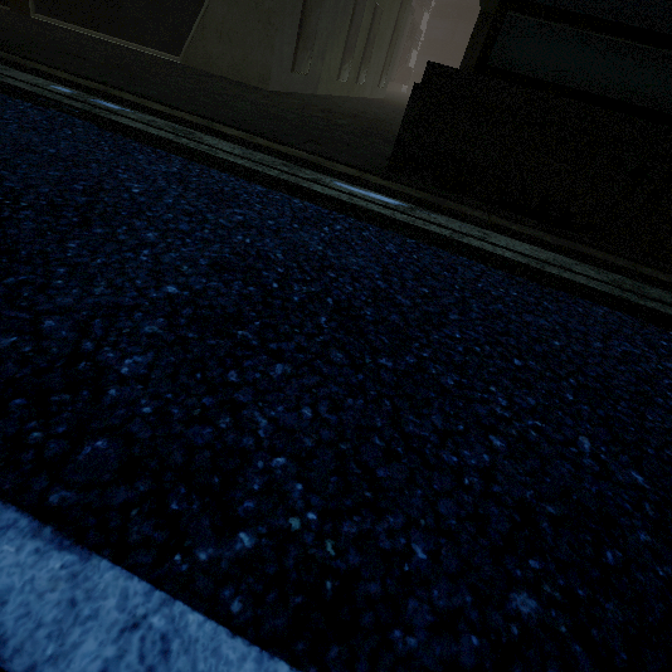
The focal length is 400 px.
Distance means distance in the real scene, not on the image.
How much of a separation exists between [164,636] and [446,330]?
1.46 metres

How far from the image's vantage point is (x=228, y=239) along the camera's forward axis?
1.96 meters

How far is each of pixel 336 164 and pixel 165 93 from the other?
256 cm

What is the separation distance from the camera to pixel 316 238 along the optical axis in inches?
89.8

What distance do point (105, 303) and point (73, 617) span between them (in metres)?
0.94

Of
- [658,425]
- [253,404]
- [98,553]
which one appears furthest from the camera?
[658,425]

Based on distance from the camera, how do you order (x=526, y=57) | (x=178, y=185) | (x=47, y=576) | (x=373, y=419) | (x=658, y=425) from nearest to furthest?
(x=47, y=576) → (x=373, y=419) → (x=658, y=425) → (x=178, y=185) → (x=526, y=57)

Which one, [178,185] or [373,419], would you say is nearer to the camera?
[373,419]

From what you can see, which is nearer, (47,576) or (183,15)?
(47,576)

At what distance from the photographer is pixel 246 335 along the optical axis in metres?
1.38

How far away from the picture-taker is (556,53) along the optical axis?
12.0ft

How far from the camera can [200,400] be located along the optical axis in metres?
1.09

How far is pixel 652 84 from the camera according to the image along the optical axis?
3600 millimetres

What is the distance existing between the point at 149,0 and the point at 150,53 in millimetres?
941

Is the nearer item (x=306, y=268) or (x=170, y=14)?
(x=306, y=268)

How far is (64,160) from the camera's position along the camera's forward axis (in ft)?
7.43

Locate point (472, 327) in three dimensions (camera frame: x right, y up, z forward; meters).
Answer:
(0.62, 0.04, 1.88)

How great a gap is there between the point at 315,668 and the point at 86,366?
2.92 feet

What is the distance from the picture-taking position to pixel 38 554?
70 centimetres

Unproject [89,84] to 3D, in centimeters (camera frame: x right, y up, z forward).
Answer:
(-269, 274, 419)

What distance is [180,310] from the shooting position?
4.57ft

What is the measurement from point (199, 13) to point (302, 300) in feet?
31.0

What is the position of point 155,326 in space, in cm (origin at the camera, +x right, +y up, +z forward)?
(-59, 3, 129)
